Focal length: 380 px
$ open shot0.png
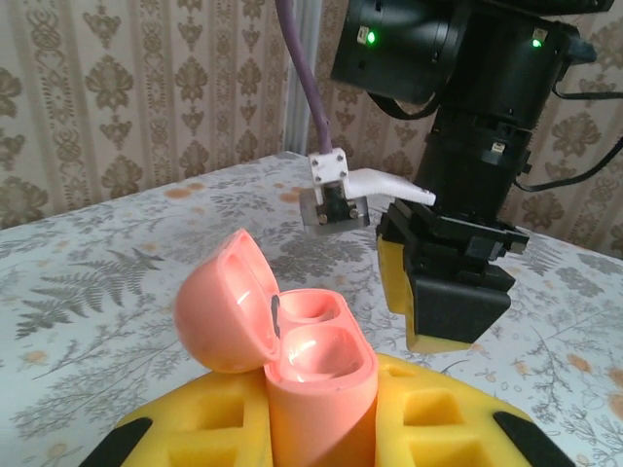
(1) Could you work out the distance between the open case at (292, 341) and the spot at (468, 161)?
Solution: approximately 7.0 inches
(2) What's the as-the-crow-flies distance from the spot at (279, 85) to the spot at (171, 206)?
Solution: approximately 15.8 inches
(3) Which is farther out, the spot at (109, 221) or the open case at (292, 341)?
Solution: the spot at (109, 221)
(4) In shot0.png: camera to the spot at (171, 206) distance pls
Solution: approximately 22.1 inches
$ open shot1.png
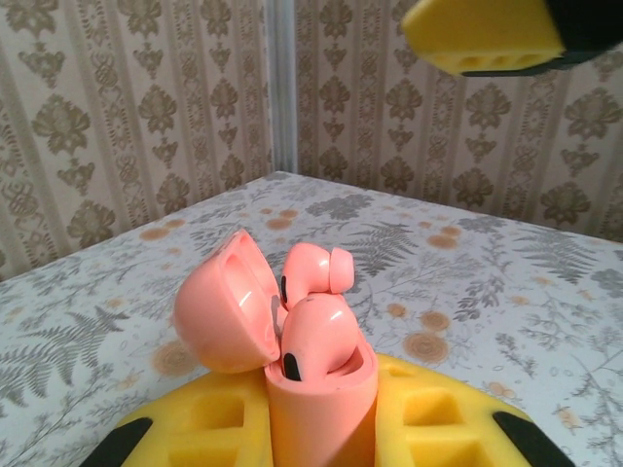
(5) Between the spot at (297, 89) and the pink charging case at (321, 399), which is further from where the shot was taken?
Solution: the spot at (297, 89)
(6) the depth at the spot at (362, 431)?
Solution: approximately 2.6 inches
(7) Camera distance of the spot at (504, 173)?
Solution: approximately 24.5 inches
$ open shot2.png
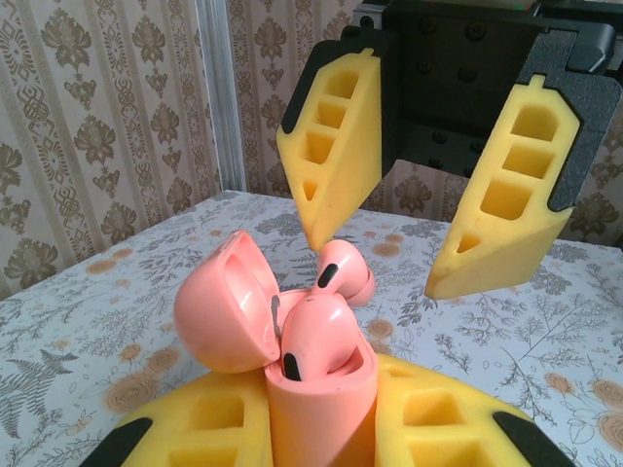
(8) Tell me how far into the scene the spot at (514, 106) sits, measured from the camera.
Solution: approximately 4.1 inches
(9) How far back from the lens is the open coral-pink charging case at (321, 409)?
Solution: approximately 2.6 inches
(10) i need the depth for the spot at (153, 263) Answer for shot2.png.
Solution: approximately 21.4 inches
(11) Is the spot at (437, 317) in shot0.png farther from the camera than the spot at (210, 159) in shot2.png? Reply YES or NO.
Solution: NO
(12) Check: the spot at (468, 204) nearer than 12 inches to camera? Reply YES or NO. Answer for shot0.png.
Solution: YES
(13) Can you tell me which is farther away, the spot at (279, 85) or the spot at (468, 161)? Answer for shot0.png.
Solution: the spot at (279, 85)
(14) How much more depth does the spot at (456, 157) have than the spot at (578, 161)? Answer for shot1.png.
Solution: approximately 3.8 inches
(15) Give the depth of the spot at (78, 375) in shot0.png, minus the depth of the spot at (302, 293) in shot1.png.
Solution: 7.7 inches
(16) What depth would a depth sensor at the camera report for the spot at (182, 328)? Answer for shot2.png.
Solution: approximately 2.9 inches
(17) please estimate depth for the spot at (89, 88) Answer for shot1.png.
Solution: approximately 19.1 inches
